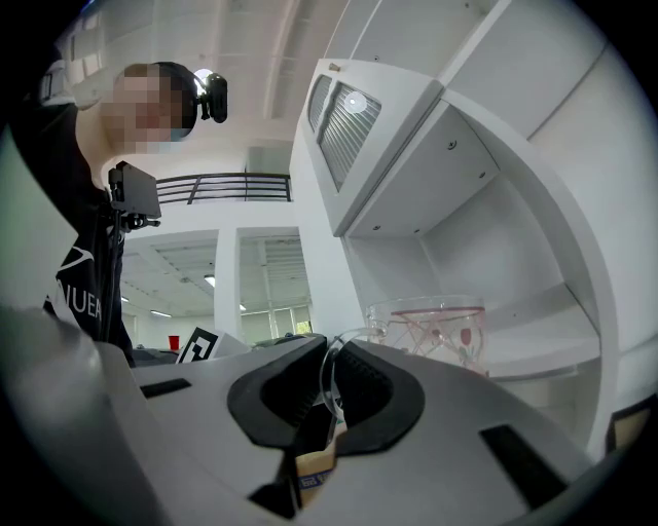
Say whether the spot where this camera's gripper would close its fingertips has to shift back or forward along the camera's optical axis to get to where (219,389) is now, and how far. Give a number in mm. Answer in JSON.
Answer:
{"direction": "back", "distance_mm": 68}

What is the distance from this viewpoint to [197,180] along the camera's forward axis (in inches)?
77.23

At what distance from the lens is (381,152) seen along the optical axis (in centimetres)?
17.2

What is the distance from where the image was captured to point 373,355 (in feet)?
0.251

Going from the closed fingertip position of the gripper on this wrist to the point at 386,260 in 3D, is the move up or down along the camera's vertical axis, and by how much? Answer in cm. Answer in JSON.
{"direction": "up", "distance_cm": 5.5}

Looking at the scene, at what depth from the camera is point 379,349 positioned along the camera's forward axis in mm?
82

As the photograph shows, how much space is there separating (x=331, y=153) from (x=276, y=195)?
93.26 inches

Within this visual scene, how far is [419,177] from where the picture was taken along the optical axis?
0.618 feet

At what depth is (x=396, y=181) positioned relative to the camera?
19.2cm

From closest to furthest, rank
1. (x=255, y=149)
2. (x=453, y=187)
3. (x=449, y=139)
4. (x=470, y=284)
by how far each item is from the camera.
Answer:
(x=449, y=139), (x=453, y=187), (x=470, y=284), (x=255, y=149)

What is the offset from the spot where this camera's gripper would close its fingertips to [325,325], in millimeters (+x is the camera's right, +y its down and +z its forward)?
(-40, 501, 1183)

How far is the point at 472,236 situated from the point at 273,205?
7.094 feet

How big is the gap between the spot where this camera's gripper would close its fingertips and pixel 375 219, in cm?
22.4

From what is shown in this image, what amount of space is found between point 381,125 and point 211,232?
212.0 cm

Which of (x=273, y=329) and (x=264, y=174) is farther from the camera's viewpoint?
(x=273, y=329)

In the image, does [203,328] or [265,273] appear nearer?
[203,328]

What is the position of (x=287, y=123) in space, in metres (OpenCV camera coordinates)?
(-0.895, -2.840, 2.520)

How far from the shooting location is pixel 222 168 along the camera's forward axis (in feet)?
7.514

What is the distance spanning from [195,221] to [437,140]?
2287 mm

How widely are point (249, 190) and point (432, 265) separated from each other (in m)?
2.764

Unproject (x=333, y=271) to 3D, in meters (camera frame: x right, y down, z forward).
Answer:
(0.019, 0.071, 1.061)

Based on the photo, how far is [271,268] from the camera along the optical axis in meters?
3.137

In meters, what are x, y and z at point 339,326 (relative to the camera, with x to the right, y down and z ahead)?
(0.062, 0.447, 1.022)

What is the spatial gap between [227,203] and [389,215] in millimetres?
2192

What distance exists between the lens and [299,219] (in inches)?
75.33

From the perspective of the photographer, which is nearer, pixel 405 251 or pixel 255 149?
pixel 405 251

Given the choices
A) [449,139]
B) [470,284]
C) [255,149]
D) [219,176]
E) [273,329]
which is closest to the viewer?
[449,139]
